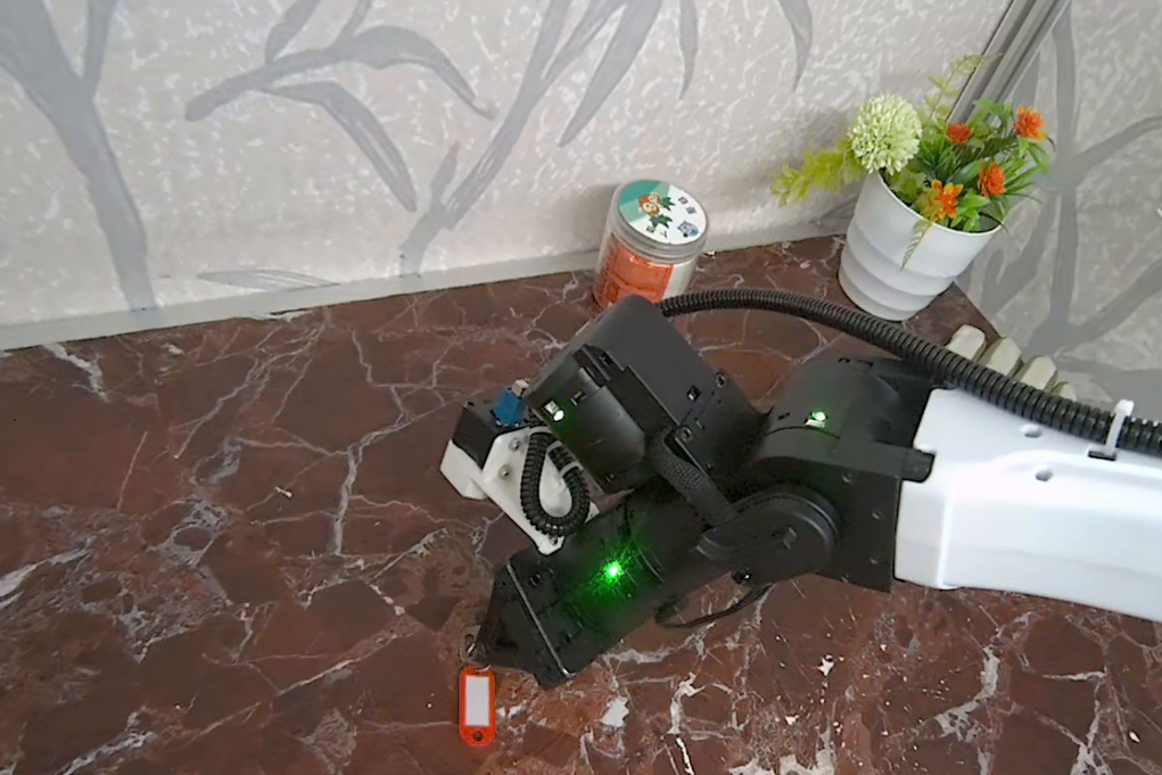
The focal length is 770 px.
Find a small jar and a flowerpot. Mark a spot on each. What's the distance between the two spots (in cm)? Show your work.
Small jar: pixel (657, 222), depth ≈ 62.1 cm
Flowerpot: pixel (892, 283), depth ≈ 73.0 cm
Gap across the image ≈ 23.0 cm
Depth gap = 73.0 - 62.1 = 10.9 cm
Straight-line distance = √(gap across the image² + depth gap²) = √(23.0² + 10.9²) = 25.5 cm
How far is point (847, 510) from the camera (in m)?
0.28
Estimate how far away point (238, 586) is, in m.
0.47
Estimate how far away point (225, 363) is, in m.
0.56
